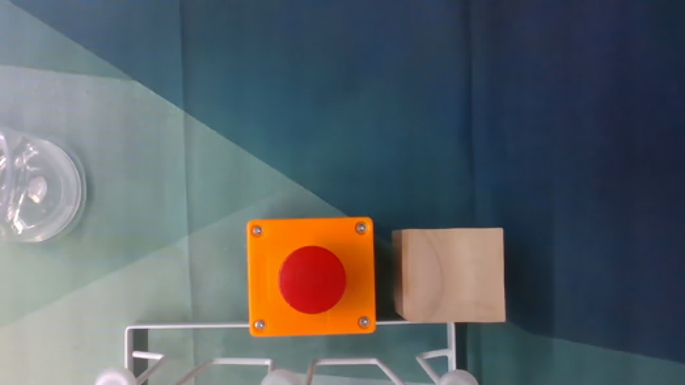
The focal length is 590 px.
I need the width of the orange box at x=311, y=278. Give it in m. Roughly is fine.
Maybe 0.08 m.
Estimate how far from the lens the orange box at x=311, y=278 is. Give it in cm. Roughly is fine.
Approximately 34 cm.
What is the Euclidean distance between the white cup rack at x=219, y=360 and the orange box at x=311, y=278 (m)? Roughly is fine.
Close to 0.12 m.
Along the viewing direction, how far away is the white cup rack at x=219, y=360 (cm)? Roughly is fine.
Around 42 cm.
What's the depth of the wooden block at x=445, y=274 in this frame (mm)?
Roughly 374 mm.
